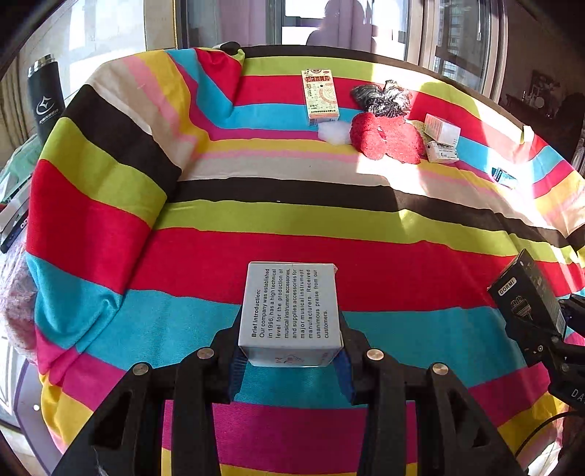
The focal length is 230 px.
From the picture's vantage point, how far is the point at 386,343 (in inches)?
4.93

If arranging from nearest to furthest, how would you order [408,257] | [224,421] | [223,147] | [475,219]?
1. [224,421]
2. [408,257]
3. [475,219]
4. [223,147]

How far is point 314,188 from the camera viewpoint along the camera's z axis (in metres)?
0.231

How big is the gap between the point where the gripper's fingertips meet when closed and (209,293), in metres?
0.059

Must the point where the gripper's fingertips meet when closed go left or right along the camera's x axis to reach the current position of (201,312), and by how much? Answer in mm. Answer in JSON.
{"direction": "left", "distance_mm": 58}

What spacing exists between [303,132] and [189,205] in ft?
0.788

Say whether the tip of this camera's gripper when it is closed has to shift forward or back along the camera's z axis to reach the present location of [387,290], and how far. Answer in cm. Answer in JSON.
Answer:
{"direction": "forward", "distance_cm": 2.0}

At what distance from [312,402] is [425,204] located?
0.753ft

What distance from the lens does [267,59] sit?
306mm

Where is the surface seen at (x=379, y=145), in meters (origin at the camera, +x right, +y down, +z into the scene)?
(0.124, -0.147, 0.270)

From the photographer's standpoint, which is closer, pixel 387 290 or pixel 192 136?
pixel 387 290

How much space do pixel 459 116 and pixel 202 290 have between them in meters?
0.531

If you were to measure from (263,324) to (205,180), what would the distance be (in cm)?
21.2

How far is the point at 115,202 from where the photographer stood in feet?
0.473

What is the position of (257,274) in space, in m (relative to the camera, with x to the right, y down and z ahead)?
(-0.014, 0.010, 0.099)

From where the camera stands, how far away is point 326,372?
11.5 cm

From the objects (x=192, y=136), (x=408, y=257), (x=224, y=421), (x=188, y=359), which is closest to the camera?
(x=188, y=359)

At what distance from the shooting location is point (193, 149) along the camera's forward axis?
26.4 cm

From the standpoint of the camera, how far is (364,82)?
311 millimetres

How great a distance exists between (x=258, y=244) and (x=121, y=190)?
0.433 ft

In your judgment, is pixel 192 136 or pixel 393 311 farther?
pixel 192 136

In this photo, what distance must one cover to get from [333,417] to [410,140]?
0.362 metres

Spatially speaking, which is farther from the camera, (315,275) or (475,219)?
(475,219)

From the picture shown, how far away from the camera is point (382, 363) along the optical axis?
0.070 metres

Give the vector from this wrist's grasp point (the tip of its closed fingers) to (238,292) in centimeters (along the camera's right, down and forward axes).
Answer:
(-3.5, -0.8, 2.0)

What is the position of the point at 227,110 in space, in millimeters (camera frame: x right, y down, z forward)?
(-113, -260, 344)

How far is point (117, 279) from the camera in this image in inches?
5.44
